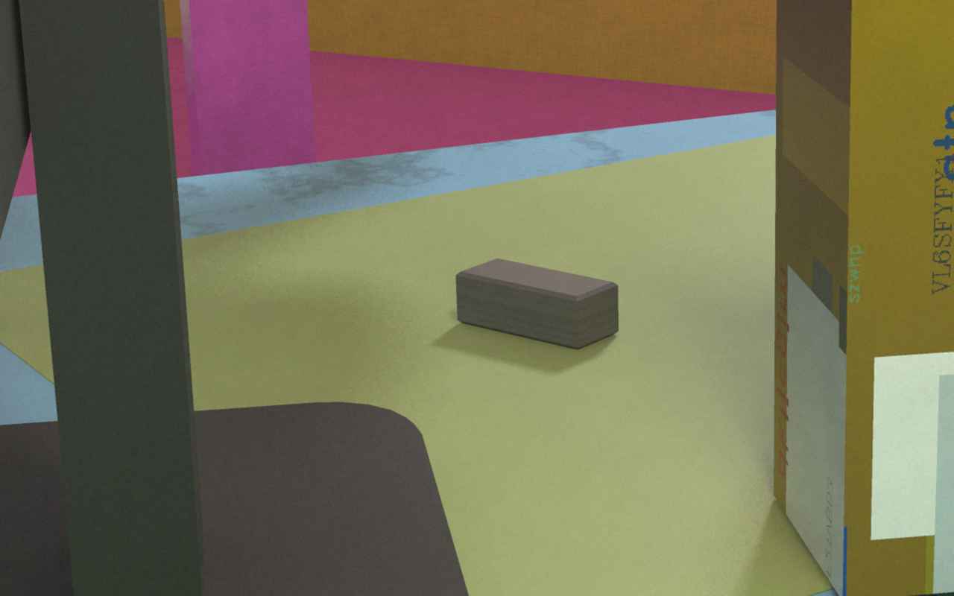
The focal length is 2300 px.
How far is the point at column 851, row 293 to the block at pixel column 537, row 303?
20.1 centimetres
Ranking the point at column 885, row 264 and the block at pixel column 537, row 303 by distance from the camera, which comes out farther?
the block at pixel column 537, row 303
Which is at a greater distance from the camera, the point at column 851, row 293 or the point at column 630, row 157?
the point at column 630, row 157
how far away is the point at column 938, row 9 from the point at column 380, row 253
33.2 centimetres
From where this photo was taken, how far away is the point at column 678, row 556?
51.3 centimetres
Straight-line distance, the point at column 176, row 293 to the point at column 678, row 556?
14.1 centimetres
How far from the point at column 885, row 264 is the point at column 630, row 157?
41.2 centimetres
